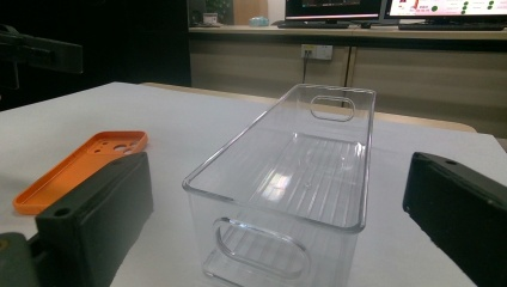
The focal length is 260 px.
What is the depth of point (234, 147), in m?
0.202
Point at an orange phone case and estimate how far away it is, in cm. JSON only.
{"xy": [110, 145], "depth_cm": 35.0}
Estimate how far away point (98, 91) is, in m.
0.614
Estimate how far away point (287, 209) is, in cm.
23.6
